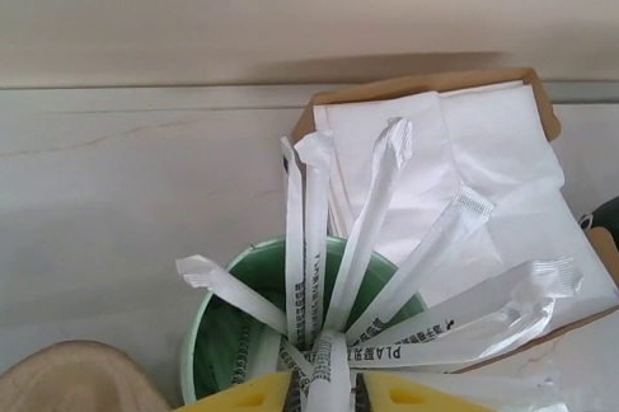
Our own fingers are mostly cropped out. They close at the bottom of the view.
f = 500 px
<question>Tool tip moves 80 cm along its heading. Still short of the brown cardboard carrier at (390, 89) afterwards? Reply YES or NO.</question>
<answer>NO</answer>
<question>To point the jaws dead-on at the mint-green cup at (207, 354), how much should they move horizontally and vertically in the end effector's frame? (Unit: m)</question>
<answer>left: 0.048 m and down: 0.071 m</answer>
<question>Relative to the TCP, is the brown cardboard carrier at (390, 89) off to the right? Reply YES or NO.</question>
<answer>YES</answer>
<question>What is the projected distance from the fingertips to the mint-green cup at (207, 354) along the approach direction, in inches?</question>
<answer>3.6 in</answer>
